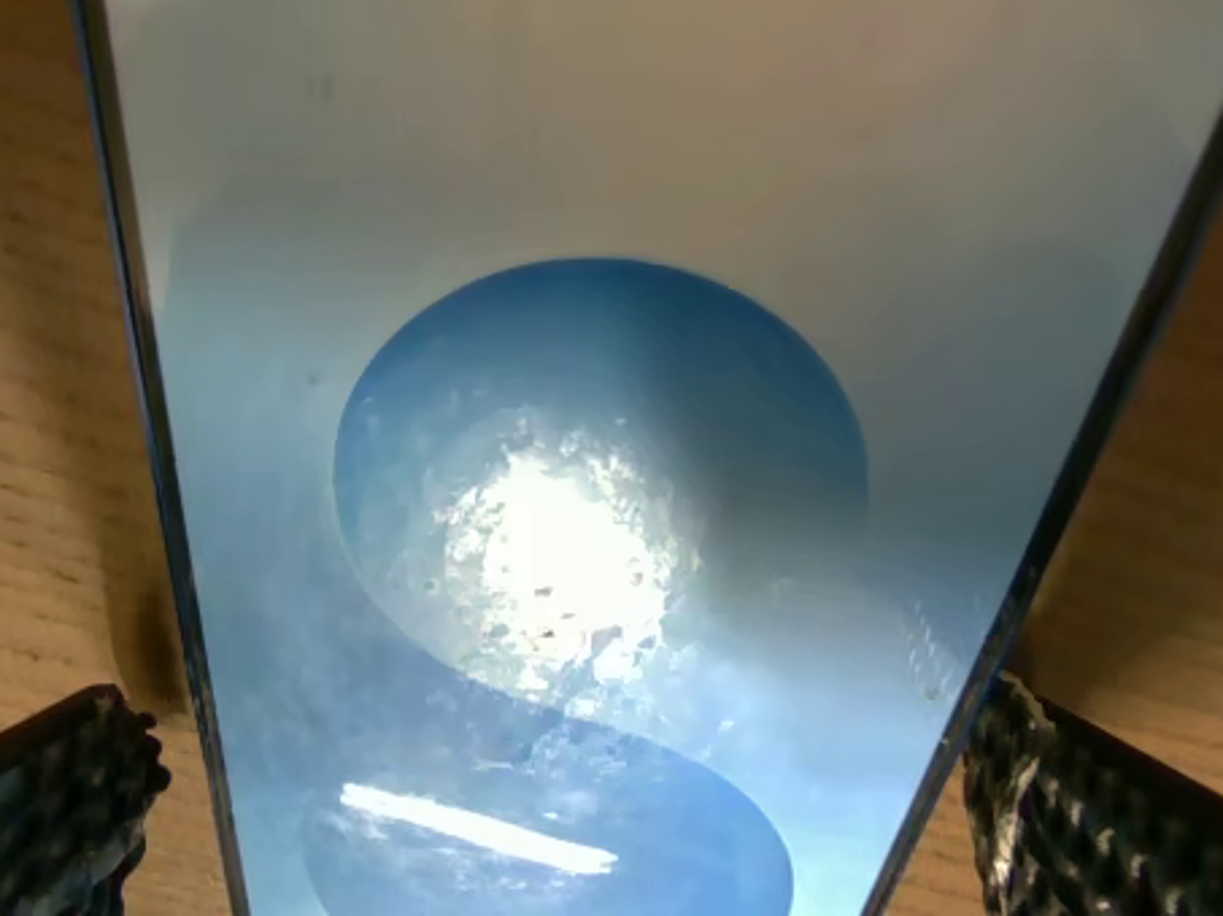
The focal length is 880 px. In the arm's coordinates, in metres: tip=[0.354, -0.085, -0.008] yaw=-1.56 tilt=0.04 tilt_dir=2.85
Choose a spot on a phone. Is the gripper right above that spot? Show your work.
Phone: at (654, 244)
Spot straight below the gripper: (554, 741)
Offset right in the image ≈ 0.008 m
Offset up in the image ≈ 0.055 m
Image right, in the arm's axes = (cos(yaw), sin(yaw)) = (cos(-1.56), sin(-1.56)) = (0.011, -1.000)
Image up, in the arm's axes = (-sin(yaw), cos(yaw)) = (1.000, 0.011)
Move = offset right × image right + offset up × image up = 0.008 × (0.011, -1.000) + 0.055 × (1.000, 0.011) = (0.055, -0.007) m
New position = tip + move = (0.354, -0.085) + (0.055, -0.007) = (0.409, -0.092) m
Distance to move = √(0.055² + (-0.007)²) = 0.055 m
Lined up (within 0.02 m)? 0.055 ≥ 0.02, so no
